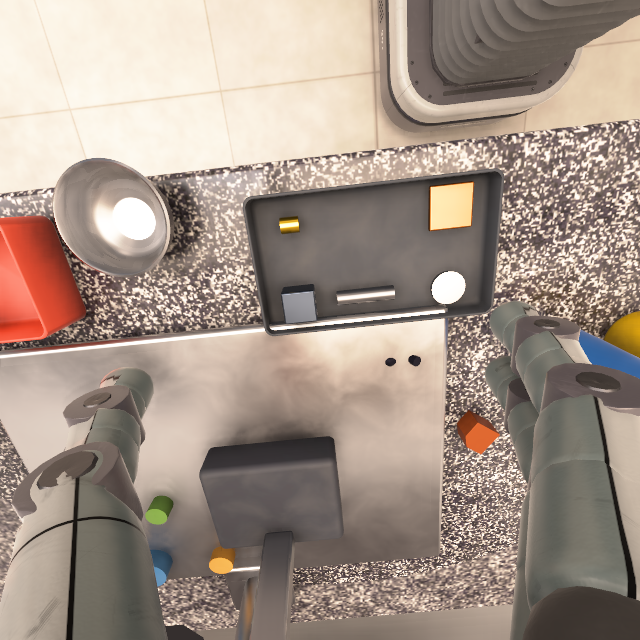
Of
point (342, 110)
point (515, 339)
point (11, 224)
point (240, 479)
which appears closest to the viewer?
point (515, 339)

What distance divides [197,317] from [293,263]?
0.413ft

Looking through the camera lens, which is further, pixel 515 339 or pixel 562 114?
pixel 562 114

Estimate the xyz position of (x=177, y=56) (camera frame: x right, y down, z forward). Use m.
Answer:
(-0.447, -0.827, 1.011)

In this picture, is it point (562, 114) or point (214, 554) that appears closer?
point (214, 554)

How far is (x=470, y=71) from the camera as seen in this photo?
2.422ft

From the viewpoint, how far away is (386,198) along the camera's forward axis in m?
0.32

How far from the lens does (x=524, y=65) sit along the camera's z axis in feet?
2.41

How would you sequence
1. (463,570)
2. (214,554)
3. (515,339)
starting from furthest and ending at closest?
(463,570) > (214,554) > (515,339)

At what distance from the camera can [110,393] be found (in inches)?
4.15

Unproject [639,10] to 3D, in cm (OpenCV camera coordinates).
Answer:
(53.6, -51.9, 54.0)

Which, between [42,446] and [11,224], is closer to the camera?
[11,224]

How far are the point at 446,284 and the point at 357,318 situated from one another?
102 mm

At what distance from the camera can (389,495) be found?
1.435 feet

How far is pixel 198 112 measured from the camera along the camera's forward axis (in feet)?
3.49

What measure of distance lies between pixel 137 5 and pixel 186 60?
0.18 m

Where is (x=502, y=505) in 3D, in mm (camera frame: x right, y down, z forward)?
(267, 272, 472)

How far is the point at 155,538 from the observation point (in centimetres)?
45.9

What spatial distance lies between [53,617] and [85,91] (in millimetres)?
1454

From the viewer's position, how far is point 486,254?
33.2 cm

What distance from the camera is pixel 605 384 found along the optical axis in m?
0.07

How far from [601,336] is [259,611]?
0.48 meters

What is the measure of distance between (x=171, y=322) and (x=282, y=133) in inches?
37.94
